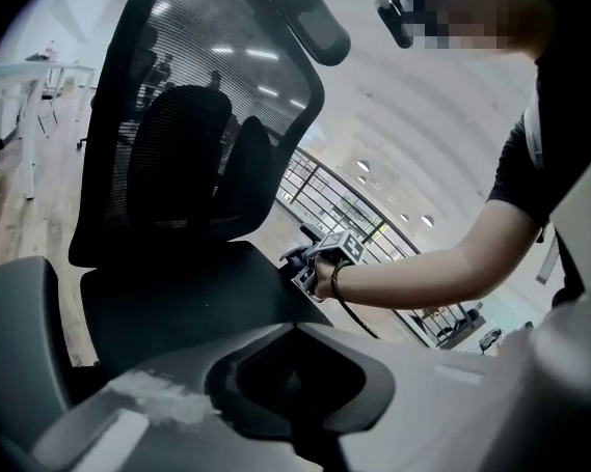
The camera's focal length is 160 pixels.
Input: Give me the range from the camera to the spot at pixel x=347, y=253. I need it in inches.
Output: I'd estimate 12.2 inches.
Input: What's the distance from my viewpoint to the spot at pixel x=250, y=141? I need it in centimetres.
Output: The spot at pixel x=250, y=141 sits about 30.1 centimetres away.
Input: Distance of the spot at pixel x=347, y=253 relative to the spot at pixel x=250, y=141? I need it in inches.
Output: 12.1 inches
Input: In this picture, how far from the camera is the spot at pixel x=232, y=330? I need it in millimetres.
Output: 267 millimetres.
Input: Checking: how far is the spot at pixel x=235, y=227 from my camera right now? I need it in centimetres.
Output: Roughly 43.3 centimetres from the viewpoint.
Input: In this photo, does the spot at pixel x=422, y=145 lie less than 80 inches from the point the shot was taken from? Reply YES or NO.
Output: NO.
